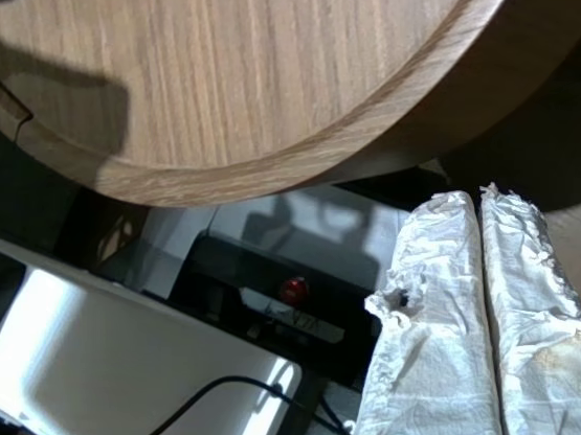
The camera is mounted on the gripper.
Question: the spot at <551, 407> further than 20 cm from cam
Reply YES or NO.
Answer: NO.

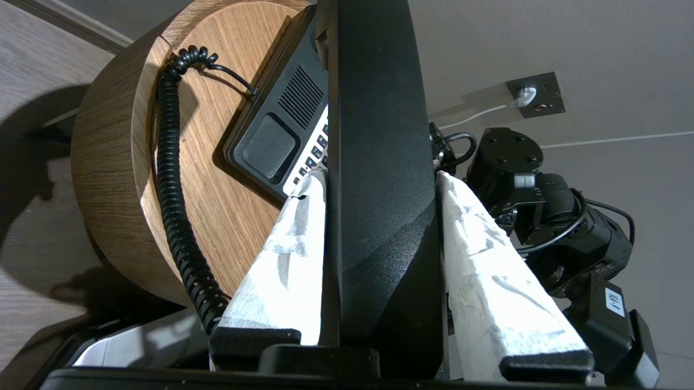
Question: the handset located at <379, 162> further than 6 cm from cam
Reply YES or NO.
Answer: YES.

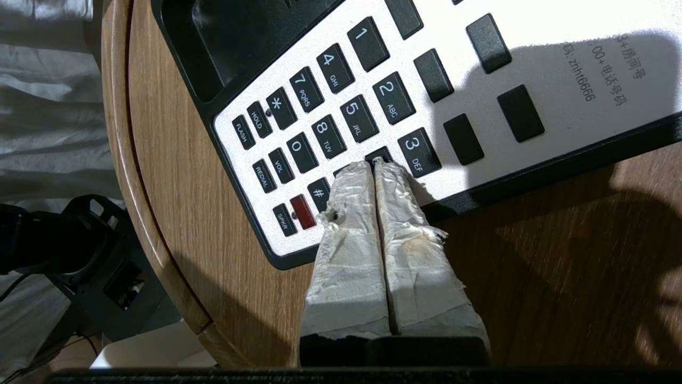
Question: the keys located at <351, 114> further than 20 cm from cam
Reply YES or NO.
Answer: NO.

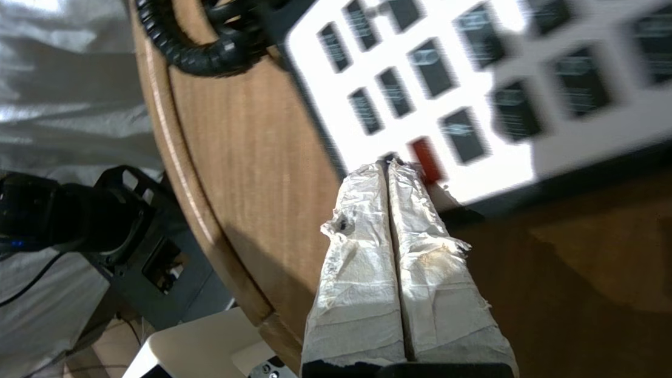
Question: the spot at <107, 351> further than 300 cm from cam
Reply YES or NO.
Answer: NO.

